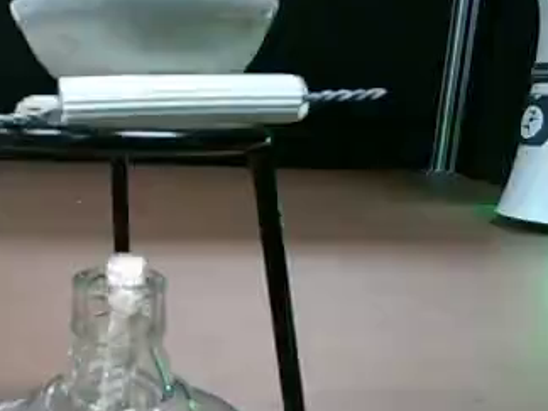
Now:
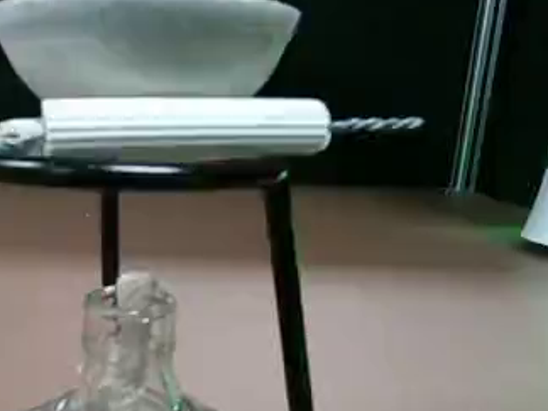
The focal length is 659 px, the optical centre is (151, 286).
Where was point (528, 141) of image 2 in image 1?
[502, 122]
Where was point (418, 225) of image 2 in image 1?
[399, 205]
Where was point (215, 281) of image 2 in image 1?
[205, 260]
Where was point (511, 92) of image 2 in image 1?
[488, 74]
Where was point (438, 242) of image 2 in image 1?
[418, 220]
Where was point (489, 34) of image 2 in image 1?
[466, 18]
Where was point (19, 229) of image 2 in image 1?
[13, 216]
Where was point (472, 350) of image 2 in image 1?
[447, 315]
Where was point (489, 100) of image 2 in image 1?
[467, 83]
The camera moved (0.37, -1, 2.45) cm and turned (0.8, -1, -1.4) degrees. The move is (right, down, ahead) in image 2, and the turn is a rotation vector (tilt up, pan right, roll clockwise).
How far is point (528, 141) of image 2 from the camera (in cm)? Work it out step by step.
Same point in image 1: (502, 122)
Lens distortion: small
With the camera's turn undone = (502, 122) rotated by (-0.8, 1, 1.4) degrees = (520, 139)
Parallax in x = 520 - 528 = -8 px, too small to triangulate
Estimated depth ≈ 116.6 cm
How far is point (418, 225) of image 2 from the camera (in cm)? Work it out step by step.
Same point in image 1: (399, 205)
Lens distortion: small
With the camera's turn undone = (399, 205) rotated by (-0.8, 1, 1.4) degrees = (414, 220)
Parallax in y = 220 - 225 = -5 px, too small to triangulate
Estimated depth ≈ 89.4 cm
